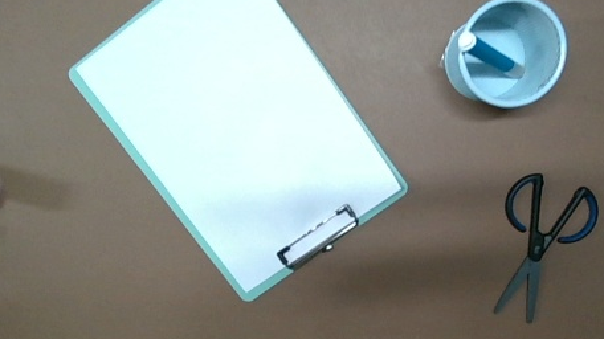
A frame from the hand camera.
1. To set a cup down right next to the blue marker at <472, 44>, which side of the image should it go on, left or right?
right
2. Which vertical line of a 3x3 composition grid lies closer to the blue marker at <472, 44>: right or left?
right
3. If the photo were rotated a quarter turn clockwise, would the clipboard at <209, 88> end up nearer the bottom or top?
top
